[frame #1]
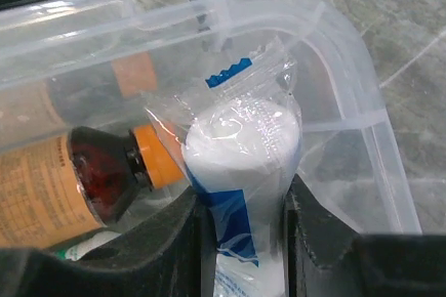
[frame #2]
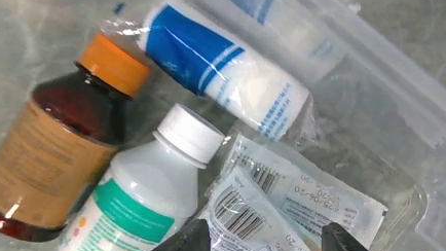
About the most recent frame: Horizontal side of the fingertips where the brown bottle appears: left
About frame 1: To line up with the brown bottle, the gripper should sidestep left.
